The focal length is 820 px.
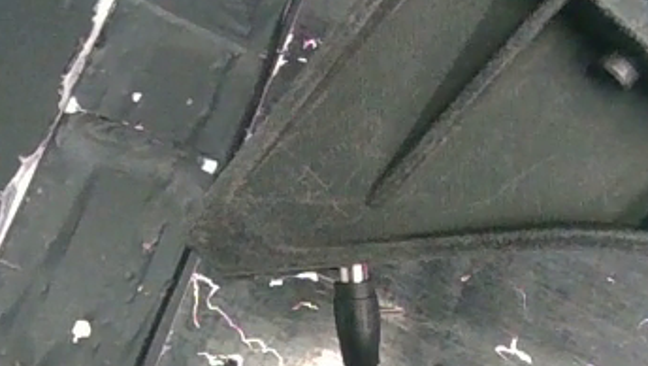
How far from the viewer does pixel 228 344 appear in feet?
0.999

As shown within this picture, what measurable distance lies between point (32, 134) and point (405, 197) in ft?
0.665

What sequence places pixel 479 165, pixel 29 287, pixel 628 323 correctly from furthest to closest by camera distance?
pixel 628 323, pixel 29 287, pixel 479 165

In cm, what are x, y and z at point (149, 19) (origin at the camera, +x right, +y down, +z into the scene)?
(-6.7, -6.2, 32.7)

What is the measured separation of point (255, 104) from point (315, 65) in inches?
7.46

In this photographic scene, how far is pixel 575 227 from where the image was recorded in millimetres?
137

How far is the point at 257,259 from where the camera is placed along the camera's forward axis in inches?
5.88

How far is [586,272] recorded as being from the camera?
342 millimetres

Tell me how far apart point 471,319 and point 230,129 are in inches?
4.83

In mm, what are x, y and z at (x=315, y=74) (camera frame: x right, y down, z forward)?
(-1, -18, 139)

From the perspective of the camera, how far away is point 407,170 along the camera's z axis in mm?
140

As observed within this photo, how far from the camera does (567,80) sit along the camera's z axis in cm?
13.5

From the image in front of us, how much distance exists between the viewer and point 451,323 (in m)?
0.325

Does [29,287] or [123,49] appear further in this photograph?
[123,49]

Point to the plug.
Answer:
(356,332)

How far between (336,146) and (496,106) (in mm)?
28

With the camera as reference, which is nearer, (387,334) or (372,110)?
(372,110)

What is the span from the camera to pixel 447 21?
0.137 metres
